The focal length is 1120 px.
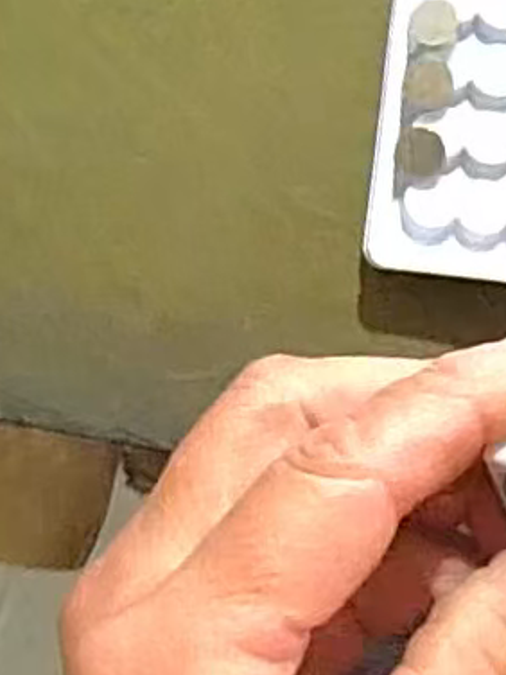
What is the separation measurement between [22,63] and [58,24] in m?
0.013

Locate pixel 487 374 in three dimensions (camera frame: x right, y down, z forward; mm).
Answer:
(39, 6, 186)

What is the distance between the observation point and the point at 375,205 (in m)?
0.249

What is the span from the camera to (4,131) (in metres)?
0.267

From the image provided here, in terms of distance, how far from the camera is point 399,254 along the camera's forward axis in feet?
0.820

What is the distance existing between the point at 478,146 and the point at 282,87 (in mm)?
50

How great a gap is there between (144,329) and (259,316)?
27 mm

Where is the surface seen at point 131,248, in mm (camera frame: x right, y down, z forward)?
(-28, -21, 263)

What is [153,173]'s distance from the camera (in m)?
0.266

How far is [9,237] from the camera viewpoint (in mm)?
264

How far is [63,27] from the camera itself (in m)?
0.270

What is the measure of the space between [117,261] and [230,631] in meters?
0.116

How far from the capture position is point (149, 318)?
26.3 cm

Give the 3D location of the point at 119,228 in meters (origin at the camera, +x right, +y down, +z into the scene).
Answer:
(-0.031, -0.026, 0.264)

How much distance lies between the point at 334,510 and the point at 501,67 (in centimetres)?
12.5

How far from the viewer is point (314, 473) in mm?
177

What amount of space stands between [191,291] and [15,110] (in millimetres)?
61

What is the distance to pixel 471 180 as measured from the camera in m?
0.252
